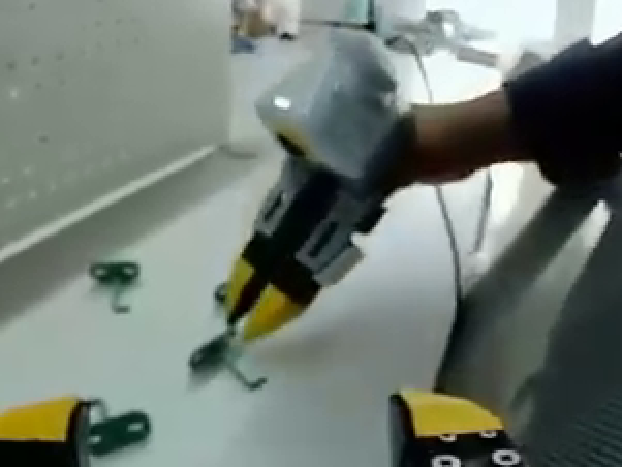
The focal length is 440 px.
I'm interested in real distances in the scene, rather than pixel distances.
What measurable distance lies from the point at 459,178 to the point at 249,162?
0.352 meters

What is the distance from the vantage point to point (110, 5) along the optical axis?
0.364 meters

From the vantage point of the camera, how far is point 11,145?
0.318 meters

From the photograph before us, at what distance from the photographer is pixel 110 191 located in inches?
17.91

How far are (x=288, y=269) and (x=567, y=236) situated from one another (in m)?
0.215

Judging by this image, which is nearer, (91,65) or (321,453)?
(321,453)

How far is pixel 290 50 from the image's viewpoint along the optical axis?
5.247ft

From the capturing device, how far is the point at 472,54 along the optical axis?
3178 mm

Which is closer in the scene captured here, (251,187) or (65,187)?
(65,187)

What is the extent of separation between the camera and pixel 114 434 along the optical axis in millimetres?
208

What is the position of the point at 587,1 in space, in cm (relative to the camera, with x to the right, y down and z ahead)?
(342.7, -254.9, 389.8)

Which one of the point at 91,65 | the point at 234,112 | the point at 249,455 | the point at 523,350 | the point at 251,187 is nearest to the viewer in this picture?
the point at 249,455

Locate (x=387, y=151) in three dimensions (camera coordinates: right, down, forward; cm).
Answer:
(4.5, -4.7, 25.1)

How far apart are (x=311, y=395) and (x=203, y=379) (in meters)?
0.071

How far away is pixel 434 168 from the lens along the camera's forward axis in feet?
0.972

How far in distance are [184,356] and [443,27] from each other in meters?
3.693

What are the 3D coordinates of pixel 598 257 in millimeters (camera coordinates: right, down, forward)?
(202, 21, 259)

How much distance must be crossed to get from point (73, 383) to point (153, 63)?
14.22 inches

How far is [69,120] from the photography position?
37.2 cm

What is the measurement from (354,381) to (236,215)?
0.240 meters

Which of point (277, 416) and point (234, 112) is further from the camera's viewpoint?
point (234, 112)

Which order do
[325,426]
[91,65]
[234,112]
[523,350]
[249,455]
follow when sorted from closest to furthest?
[249,455], [325,426], [523,350], [91,65], [234,112]

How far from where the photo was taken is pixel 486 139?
293 mm
